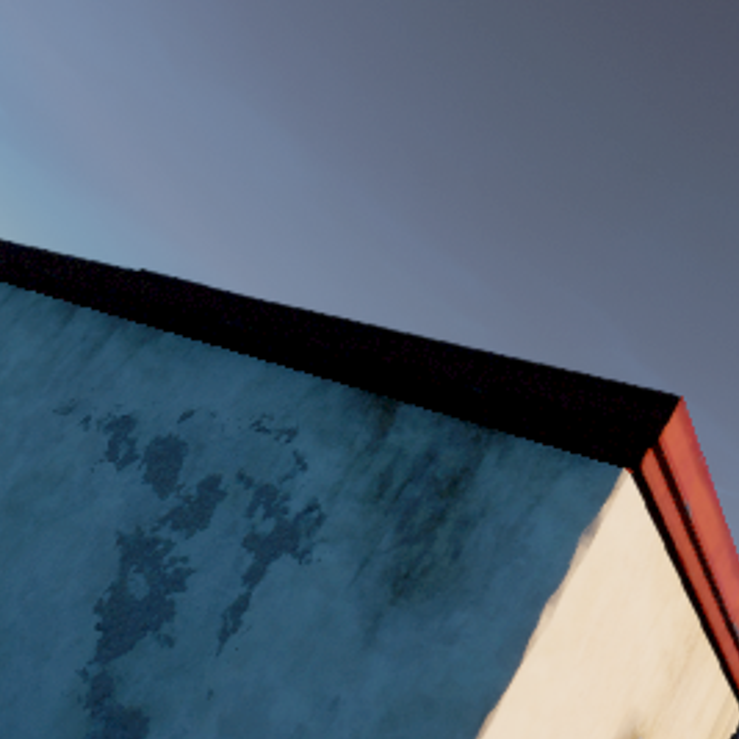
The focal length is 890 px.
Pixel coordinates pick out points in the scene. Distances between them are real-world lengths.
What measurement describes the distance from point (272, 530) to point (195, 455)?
667 millimetres

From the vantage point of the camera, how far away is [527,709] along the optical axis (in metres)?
2.65

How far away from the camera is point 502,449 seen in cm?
310

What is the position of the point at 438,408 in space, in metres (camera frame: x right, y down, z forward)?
(0.26, 0.16, 3.31)

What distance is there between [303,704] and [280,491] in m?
0.90

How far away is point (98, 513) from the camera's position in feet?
12.8

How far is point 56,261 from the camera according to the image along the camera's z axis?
546 cm

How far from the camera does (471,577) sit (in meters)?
2.83

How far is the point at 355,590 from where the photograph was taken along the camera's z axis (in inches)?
118

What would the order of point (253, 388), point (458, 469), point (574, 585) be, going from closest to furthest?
point (574, 585) < point (458, 469) < point (253, 388)

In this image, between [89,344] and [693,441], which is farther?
[89,344]

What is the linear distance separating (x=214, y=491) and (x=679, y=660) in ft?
6.63

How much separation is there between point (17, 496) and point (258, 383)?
4.44ft

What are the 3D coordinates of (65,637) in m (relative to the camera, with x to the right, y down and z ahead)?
(-1.22, 1.09, 3.52)

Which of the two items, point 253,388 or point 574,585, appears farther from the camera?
point 253,388

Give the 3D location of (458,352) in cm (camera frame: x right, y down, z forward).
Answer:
(34, -5, 338)

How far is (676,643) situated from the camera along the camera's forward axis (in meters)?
3.46

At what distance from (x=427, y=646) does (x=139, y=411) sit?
2.08m

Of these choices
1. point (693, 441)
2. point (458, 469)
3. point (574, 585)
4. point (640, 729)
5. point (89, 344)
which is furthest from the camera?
point (89, 344)

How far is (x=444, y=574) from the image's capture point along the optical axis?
289cm

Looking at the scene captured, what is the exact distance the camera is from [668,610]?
3.32 meters

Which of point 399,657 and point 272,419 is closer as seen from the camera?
point 399,657

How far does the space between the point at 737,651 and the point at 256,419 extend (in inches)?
93.4
